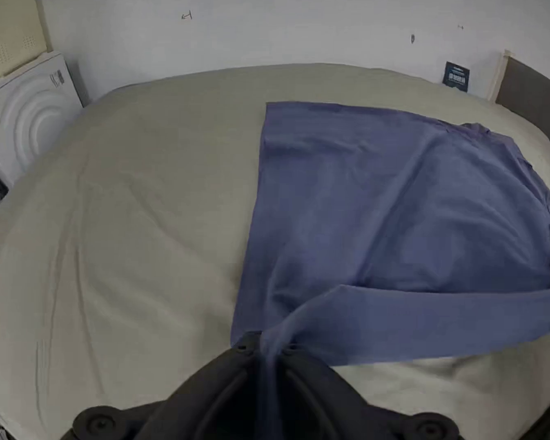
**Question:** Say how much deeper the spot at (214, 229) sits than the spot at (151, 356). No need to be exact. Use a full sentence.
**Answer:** How much farther the spot at (214, 229) is than the spot at (151, 356) from the camera: 8 cm.

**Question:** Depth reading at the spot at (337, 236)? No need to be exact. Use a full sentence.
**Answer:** The range from the camera to the spot at (337, 236) is 20 cm.

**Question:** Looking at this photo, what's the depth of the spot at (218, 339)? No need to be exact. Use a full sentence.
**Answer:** Looking through the camera, the spot at (218, 339) is about 16 cm away.

